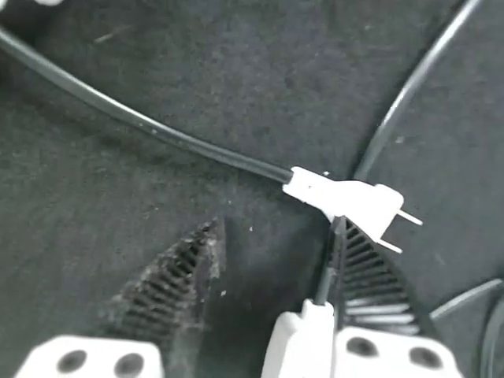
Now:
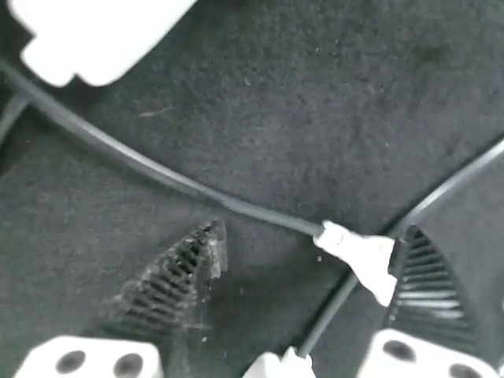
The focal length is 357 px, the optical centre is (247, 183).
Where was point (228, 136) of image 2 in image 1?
[197, 51]
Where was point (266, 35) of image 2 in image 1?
out of view
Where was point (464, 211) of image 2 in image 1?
[474, 95]
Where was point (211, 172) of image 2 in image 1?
[187, 97]
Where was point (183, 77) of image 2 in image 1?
out of view
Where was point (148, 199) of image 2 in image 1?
[125, 141]
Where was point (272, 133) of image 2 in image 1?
[244, 39]
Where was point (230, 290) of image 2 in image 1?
[239, 233]
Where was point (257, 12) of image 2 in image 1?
out of view
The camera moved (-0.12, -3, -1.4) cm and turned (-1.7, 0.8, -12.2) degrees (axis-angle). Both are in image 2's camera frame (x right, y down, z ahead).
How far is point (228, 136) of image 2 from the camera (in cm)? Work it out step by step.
Match in image 1: (197, 51)
Lens distortion: small
Without the rotation = (197, 51) rotated by (1.7, -0.8, 12.2) degrees = (222, 30)
Parallax in y = 30 - 136 = -106 px
Pixels from centre = 30 - 183 = -153 px
Depth = (focal length * move down - pixels from centre * move ahead) / parallax = (357 * (-3) - (-153) * (-1.4)) / (-106) = (-1071 - 214.2) / (-106) = -1285.2 / (-106) = 12.1 cm
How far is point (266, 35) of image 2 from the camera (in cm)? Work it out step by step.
Match in image 1: out of view, so can't triangulate
Depth by eye ≈ 11.3 cm
